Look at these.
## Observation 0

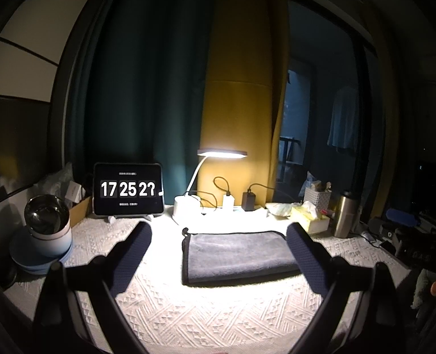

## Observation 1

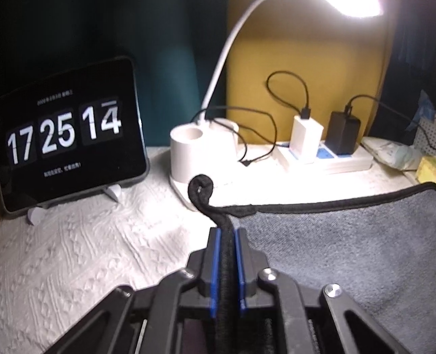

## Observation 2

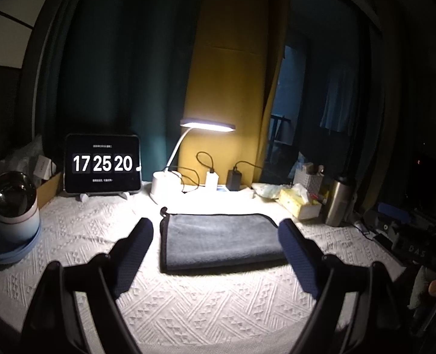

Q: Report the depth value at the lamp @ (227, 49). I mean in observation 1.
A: 20.1 centimetres
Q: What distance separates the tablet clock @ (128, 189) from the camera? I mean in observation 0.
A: 52.5 centimetres
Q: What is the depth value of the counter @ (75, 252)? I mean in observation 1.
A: 17.4 centimetres
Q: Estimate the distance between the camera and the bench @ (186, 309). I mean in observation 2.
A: 22.4 centimetres
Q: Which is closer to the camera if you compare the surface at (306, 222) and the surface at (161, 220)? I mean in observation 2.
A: the surface at (161, 220)
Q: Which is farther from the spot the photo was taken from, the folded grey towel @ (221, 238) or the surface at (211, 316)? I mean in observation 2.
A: the folded grey towel @ (221, 238)
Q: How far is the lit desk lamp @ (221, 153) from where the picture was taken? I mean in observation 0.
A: 45.2 centimetres
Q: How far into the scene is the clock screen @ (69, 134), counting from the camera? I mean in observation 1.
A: 22.0 centimetres
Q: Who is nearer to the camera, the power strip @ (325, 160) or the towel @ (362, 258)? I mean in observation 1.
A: the towel
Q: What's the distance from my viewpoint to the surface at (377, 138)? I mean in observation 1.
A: 33.6 centimetres
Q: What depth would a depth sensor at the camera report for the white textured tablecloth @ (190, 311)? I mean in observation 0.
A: 22.9 centimetres
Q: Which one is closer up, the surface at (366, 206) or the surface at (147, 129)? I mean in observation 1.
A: the surface at (366, 206)
